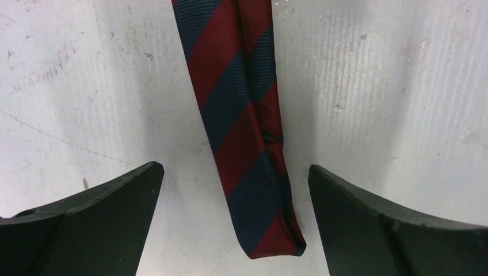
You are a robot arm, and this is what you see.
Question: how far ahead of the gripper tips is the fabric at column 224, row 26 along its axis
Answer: It's 1.5 inches.

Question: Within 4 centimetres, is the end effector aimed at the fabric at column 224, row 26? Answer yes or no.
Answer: No.

